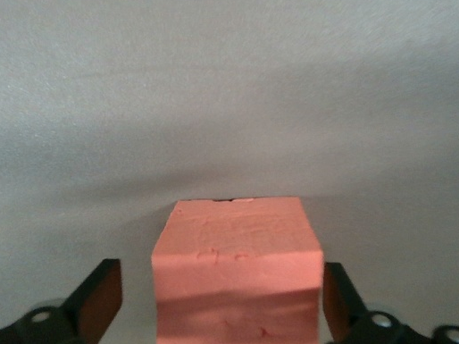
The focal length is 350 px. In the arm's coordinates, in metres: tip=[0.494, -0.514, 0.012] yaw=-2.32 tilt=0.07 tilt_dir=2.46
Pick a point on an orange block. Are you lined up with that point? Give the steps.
Orange block: at (237, 281)
Going straight down, the gripper lands at: (223, 282)
Offset right in the picture ≈ 0.009 m
Offset up in the picture ≈ 0.024 m
Picture right, in the arm's axes = (cos(yaw), sin(yaw)) = (cos(-2.32), sin(-2.32)) = (-0.681, -0.732)
Picture up, in the arm's axes = (-sin(yaw), cos(yaw)) = (0.732, -0.681)
Move = offset right * picture right + offset up * picture up = 0.009 * (-0.681, -0.732) + 0.024 * (0.732, -0.681) = (0.011, -0.023) m
Goal = tip + move = (0.494, -0.514) + (0.011, -0.023) = (0.505, -0.537) m
Length of the move = sqrt(0.011^2 + (-0.023)^2) = 0.025 m
Lined up (within 0.02 m)? 0.025 >= 0.02, so no
